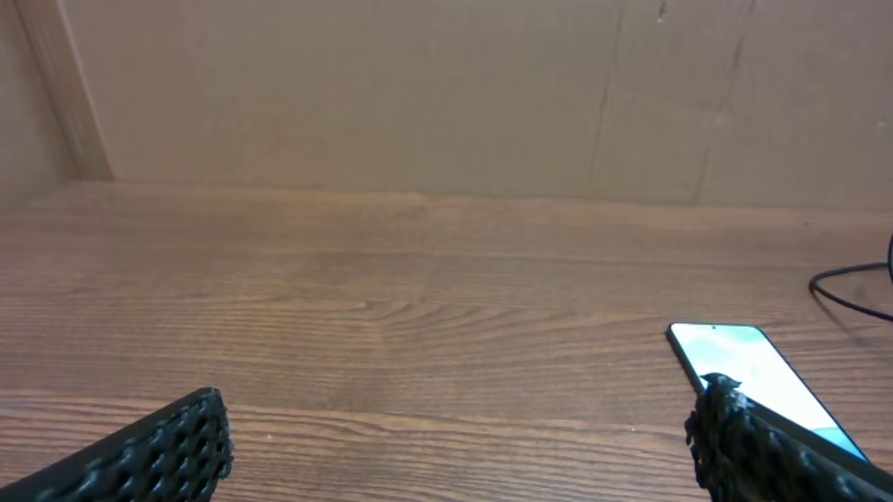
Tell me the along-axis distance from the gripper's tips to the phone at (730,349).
20.7 cm
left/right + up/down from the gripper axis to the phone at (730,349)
right 21.7 cm; down 14.6 cm
